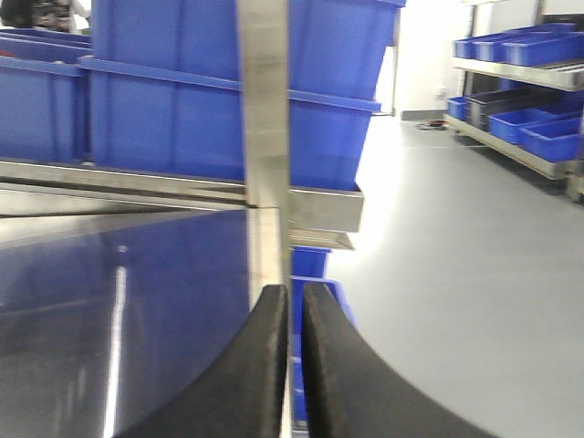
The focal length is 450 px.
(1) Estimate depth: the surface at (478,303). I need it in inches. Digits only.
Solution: 71.4
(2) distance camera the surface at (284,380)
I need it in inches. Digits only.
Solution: 3.4
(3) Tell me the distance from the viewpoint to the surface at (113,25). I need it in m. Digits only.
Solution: 0.672
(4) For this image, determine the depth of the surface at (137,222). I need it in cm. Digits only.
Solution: 63.7
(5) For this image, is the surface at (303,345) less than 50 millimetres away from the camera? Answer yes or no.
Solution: No.
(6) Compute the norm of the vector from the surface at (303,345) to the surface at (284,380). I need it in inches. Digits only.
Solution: 0.8
